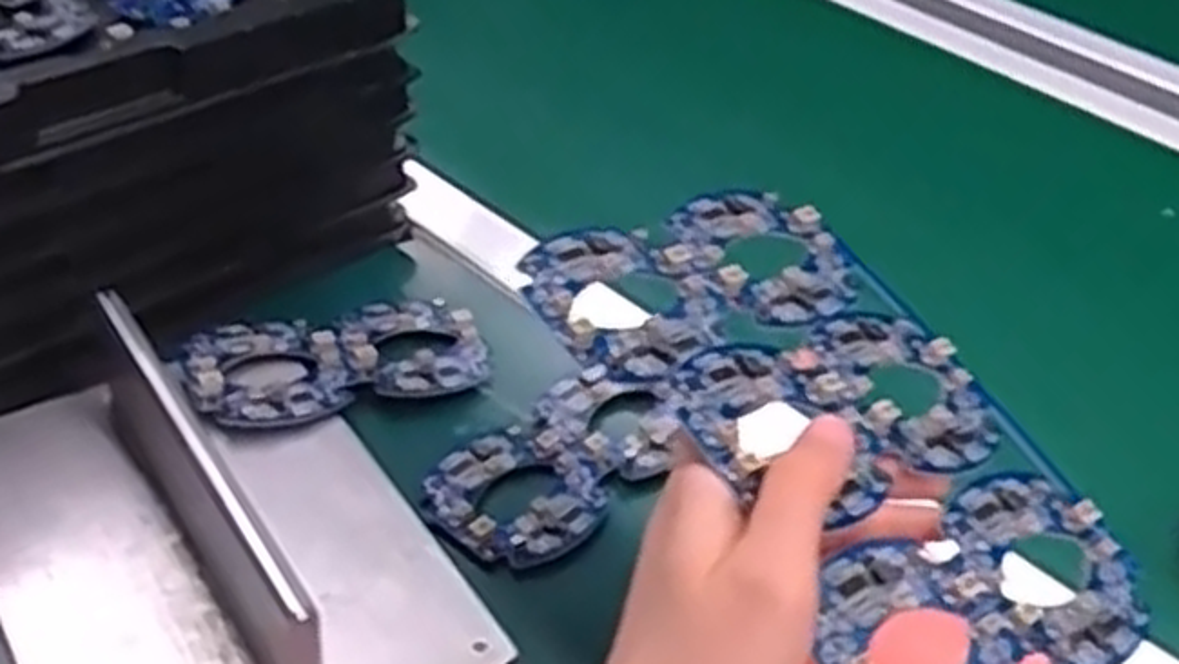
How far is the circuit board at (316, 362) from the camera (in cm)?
52.7
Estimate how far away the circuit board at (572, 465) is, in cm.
49.9
